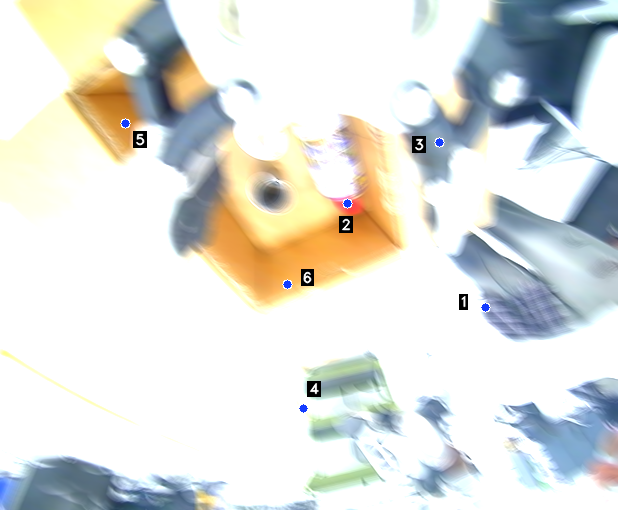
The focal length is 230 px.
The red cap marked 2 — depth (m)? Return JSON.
{"value_m": 0.38}
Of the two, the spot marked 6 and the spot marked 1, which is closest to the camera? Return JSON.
{"value": "spot marked 6"}
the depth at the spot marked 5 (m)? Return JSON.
{"value_m": 0.21}
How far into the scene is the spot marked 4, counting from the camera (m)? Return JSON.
{"value_m": 1.52}
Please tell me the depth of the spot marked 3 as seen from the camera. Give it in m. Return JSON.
{"value_m": 0.07}
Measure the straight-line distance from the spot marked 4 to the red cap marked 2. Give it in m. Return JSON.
{"value_m": 1.57}
